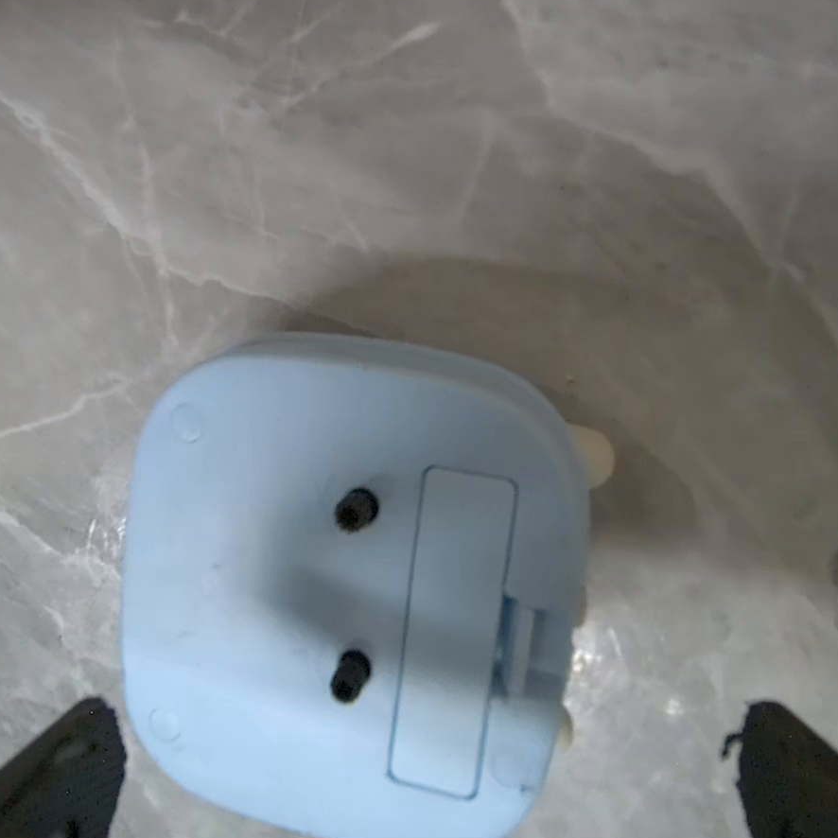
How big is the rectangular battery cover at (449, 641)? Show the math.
Physical size ≈ 5.6 cm
Endpoints: (431, 789), (471, 474)
Apparent size = √((471 − 431)² + (789 − 474)²) = 318 px
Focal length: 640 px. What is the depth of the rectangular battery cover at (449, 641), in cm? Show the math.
Depth = focal length × physical size ÷ apparent size = 640 × 5.6 ÷ 318 = 11.3 cm
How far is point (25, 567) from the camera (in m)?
0.176
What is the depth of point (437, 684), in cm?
11.7
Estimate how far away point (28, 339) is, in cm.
16.9
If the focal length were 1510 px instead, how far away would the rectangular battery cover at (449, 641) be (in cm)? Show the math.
Depth = focal length × physical size ÷ apparent size = 1510 × 5.6 ÷ 318 = 26.6 cm
